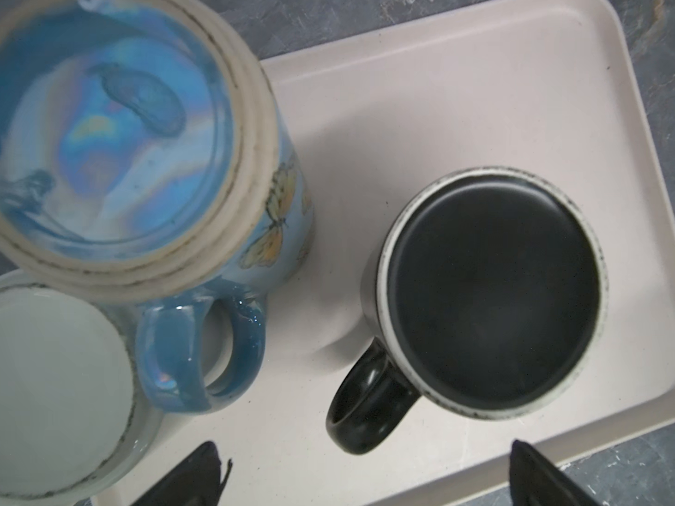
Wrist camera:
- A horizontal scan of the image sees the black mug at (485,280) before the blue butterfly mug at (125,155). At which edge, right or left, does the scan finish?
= left
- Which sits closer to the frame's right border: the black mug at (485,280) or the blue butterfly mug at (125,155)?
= the black mug
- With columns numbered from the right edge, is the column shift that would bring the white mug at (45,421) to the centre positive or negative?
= negative
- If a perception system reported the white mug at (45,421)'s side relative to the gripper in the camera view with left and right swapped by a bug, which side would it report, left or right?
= right
